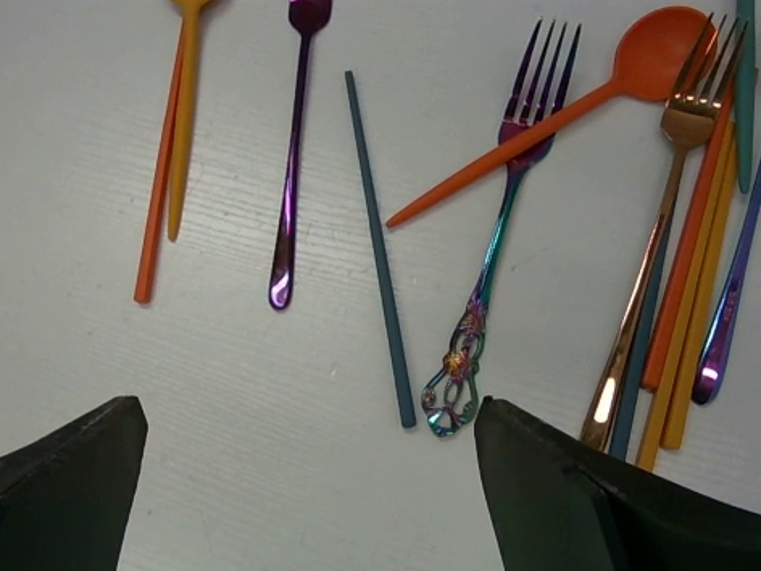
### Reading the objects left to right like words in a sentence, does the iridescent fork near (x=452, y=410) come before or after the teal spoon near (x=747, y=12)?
before

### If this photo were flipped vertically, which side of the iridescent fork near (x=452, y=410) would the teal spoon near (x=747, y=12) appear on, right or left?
right

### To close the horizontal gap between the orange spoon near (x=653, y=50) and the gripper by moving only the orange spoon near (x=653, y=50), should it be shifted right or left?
left

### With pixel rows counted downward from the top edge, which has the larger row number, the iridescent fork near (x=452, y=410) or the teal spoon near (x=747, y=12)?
the iridescent fork

